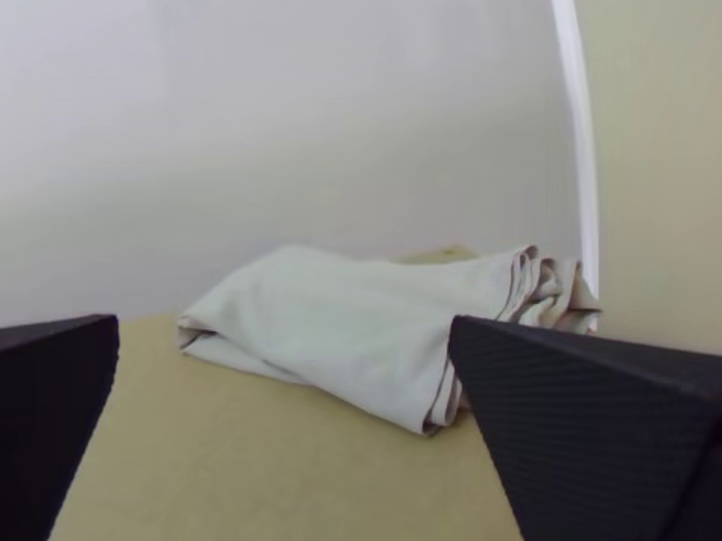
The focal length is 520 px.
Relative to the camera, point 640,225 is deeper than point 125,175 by 4.8 in.
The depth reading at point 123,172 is 22.3 in.
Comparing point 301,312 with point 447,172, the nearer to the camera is point 301,312.
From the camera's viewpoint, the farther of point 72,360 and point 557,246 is point 557,246.
